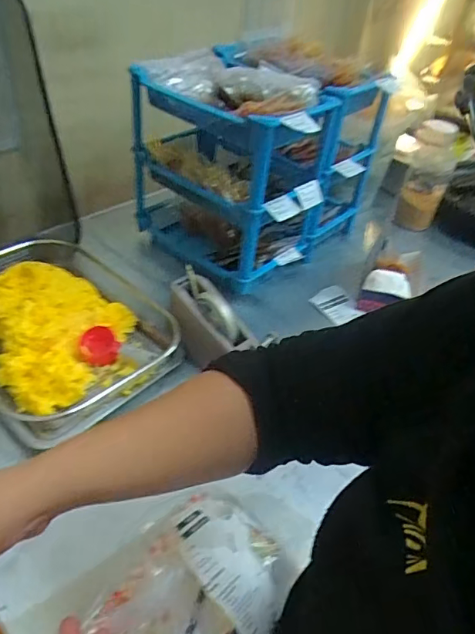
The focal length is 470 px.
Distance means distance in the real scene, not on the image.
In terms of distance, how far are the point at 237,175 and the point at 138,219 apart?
0.229m

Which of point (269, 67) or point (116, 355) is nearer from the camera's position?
point (116, 355)

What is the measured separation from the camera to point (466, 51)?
4.945 feet

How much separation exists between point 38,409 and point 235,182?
49.9cm

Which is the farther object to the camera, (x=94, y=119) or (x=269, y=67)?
(x=94, y=119)

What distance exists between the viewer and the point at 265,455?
41.4cm

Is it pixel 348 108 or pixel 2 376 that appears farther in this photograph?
pixel 348 108

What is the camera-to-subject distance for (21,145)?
92.6 centimetres

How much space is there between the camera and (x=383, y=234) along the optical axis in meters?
1.059

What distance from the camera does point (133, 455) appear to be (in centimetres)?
36.1

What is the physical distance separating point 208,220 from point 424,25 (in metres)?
1.202

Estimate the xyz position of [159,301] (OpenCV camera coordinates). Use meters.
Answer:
(-0.150, -0.030, 0.906)

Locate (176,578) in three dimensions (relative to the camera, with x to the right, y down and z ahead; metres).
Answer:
(-0.053, 0.228, 0.413)

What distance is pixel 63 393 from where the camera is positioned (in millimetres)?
649

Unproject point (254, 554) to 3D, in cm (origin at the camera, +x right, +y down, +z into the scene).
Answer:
(1.7, 23.6, 47.3)

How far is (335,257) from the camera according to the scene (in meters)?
1.012

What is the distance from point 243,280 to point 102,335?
0.272 metres

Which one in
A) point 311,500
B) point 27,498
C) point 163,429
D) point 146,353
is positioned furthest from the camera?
point 146,353

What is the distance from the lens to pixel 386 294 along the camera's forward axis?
875mm

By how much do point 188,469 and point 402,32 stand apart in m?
1.815

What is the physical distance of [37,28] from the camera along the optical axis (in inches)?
40.94

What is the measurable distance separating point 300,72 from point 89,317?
580 mm

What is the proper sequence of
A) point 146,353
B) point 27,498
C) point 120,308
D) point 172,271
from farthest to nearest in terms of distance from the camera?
1. point 172,271
2. point 120,308
3. point 146,353
4. point 27,498
